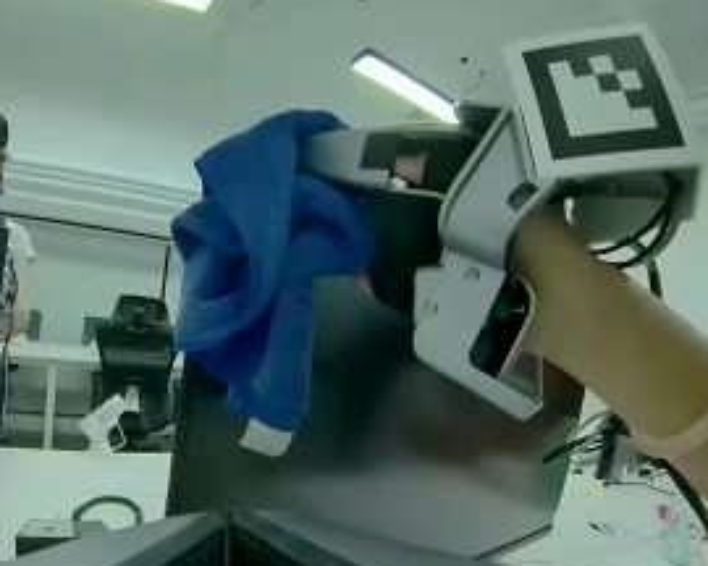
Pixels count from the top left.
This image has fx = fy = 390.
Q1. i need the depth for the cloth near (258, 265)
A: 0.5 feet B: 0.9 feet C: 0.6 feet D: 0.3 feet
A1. C

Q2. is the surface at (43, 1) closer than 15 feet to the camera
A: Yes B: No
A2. A

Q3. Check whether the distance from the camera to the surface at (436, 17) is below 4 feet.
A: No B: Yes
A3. A

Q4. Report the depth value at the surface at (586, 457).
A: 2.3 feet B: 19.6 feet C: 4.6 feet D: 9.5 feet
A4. C

